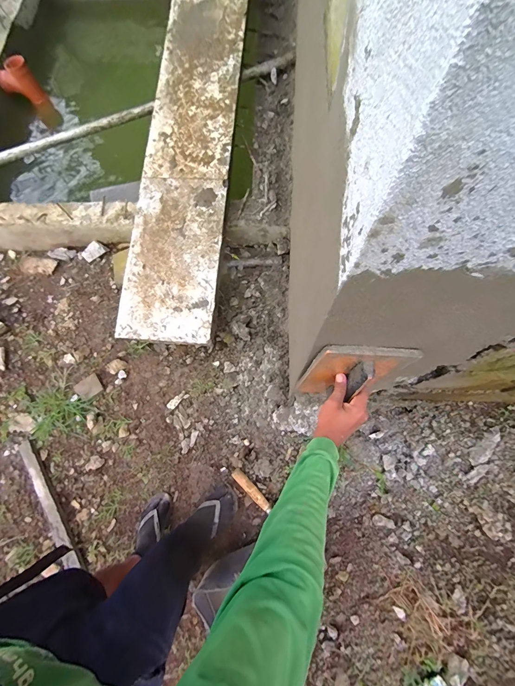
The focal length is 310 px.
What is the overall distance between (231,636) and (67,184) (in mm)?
2217

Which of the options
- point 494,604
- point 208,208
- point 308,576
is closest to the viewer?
point 308,576

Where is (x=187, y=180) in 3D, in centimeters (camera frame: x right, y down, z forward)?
(-32.4, -75.0, 141.0)

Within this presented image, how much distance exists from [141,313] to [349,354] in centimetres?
105.4

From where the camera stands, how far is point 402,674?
1039 mm

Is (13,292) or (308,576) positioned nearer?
(308,576)

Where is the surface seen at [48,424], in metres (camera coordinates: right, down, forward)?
(-0.920, 0.358, 1.343)

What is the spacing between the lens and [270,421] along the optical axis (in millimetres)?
1087

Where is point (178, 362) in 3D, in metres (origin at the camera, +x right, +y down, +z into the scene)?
(-0.349, 0.085, 1.356)

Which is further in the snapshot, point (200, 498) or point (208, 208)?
point (208, 208)

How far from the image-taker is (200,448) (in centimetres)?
120.0

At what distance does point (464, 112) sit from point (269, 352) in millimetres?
1126

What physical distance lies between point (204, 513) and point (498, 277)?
3.605 feet

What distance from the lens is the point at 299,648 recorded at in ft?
1.02

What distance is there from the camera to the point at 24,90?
1937 millimetres

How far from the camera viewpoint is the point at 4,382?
4.603ft

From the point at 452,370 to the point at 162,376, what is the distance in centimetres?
109.5

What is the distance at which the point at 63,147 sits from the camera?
1.77m

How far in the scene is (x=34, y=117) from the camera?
6.419ft

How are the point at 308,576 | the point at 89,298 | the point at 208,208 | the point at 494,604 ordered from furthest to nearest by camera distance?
the point at 89,298 → the point at 208,208 → the point at 494,604 → the point at 308,576

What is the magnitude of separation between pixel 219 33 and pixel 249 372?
1732 mm

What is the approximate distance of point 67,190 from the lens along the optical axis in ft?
5.94

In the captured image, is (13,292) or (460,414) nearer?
(460,414)
